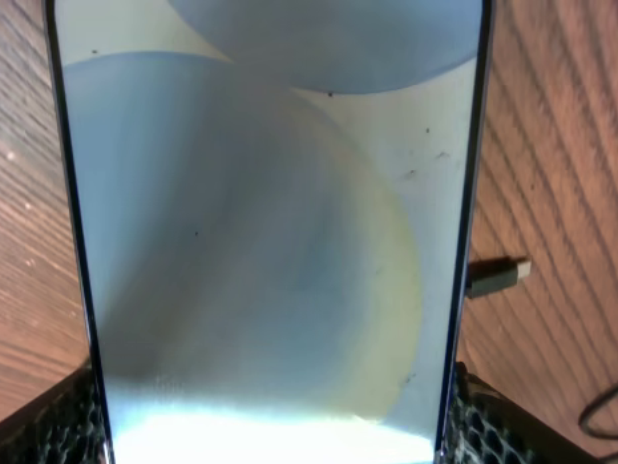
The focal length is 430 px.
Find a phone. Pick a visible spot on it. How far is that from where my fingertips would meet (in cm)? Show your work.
Where the fingertips would meet: pixel (277, 393), depth: about 9.5 cm
Phone: pixel (270, 120), depth: about 7.2 cm
Ahead = object depth - fingertip depth = 7.2 - 9.5 = -2.3 cm
Right of the fingertips: about -0.1 cm
Down from the fingertips: about -5.4 cm
Distance = sqrt(ahead^2 + right^2 + down^2) = sqrt((-2.3)^2 + (-0.1)^2 + (-5.4)^2) = 5.9 cm
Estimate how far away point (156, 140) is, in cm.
7.4
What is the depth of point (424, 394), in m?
0.089
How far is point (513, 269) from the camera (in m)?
0.171
